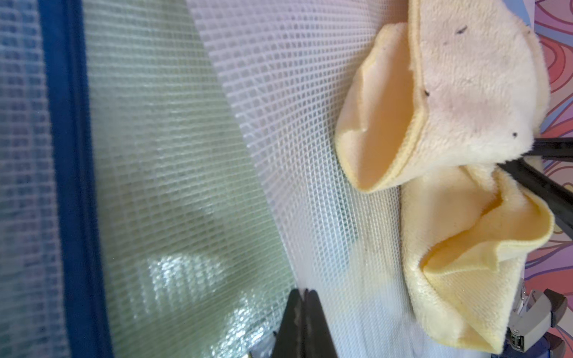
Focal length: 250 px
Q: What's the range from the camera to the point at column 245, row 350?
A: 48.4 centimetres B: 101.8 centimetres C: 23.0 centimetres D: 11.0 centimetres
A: D
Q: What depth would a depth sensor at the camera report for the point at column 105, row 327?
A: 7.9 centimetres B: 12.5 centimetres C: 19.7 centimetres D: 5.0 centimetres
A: A
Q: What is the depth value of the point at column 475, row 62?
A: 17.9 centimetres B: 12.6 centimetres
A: B
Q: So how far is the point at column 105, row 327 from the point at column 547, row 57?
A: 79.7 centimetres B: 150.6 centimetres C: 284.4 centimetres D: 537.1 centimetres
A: A
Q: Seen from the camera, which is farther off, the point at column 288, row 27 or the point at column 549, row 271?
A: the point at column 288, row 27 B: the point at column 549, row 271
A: B
